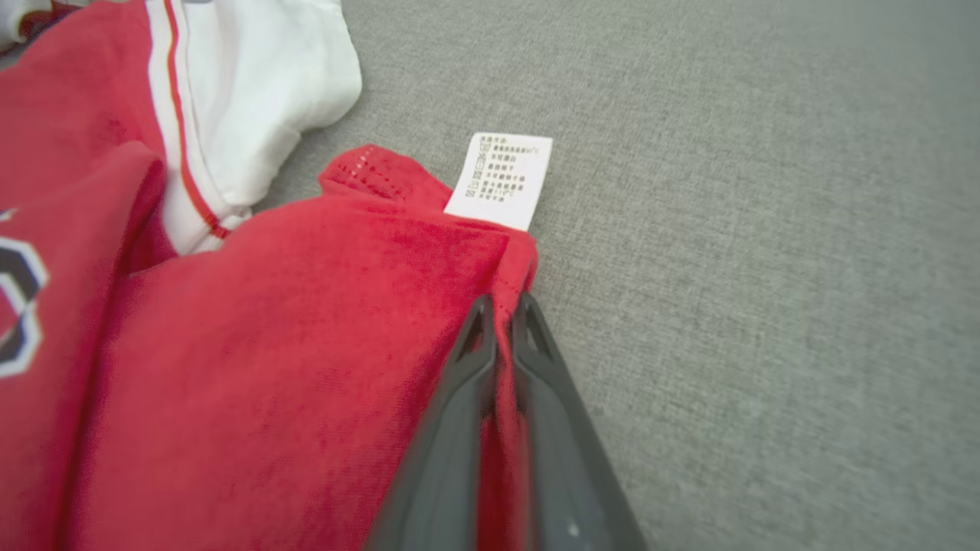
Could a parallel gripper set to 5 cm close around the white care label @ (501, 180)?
Yes
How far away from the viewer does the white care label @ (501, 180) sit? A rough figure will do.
11 cm
